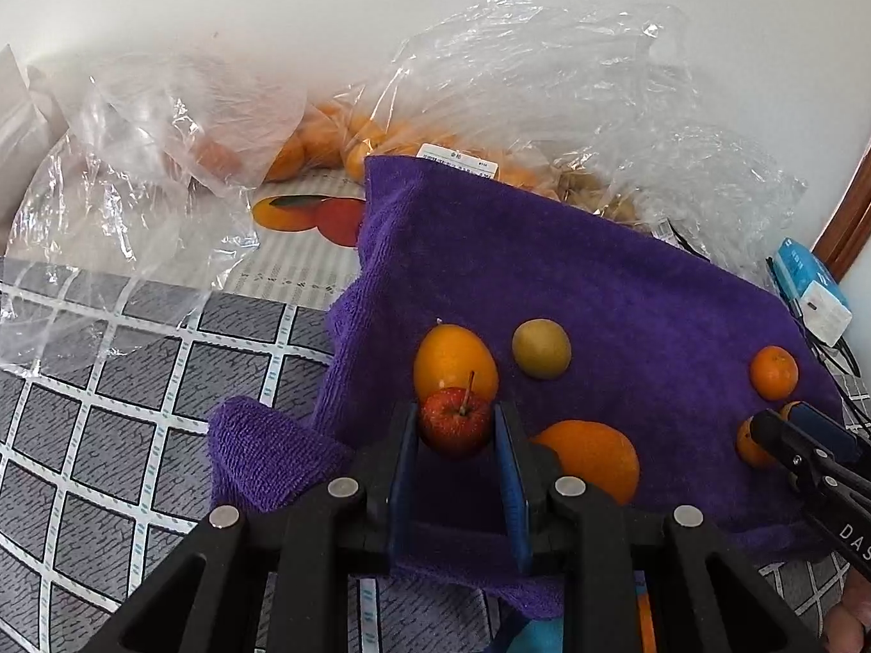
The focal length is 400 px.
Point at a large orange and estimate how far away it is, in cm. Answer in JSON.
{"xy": [451, 351], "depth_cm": 14.3}
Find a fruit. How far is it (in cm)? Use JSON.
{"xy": [594, 452], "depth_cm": 11.4}
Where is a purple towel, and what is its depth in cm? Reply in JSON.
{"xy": [665, 331], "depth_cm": 23.3}
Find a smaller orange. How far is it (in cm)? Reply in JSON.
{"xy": [750, 452], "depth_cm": 16.6}
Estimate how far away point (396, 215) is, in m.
0.186
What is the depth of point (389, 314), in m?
0.150
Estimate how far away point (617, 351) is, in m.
0.207
